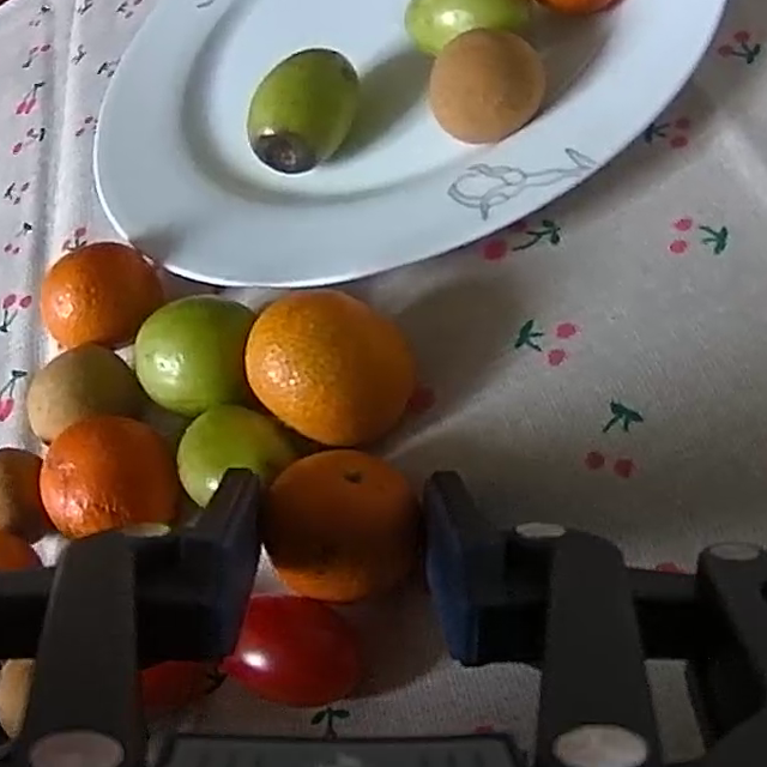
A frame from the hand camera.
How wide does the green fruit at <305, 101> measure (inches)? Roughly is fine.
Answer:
1 in, roughly.
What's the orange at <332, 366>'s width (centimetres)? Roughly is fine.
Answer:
4 cm, roughly.
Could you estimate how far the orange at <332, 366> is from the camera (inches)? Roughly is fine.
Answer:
Estimated at 7 in.
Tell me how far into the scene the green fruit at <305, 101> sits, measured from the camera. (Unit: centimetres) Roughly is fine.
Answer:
It's about 22 cm away.
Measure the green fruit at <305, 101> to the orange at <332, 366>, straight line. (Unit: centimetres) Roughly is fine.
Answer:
Around 8 cm.
